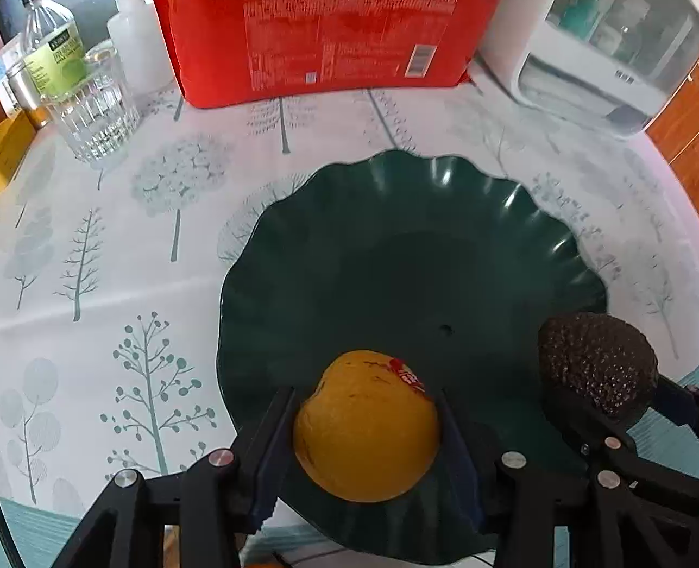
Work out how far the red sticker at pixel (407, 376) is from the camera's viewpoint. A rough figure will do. About 11 centimetres.
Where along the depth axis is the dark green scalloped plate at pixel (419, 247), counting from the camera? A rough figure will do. About 20 centimetres.
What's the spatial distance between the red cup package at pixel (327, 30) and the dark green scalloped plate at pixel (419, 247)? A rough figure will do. About 19 centimetres.
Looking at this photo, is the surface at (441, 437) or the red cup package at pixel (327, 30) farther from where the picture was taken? The red cup package at pixel (327, 30).
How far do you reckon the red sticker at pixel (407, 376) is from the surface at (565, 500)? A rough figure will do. About 6 centimetres.
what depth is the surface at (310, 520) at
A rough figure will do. About 12 centimetres.
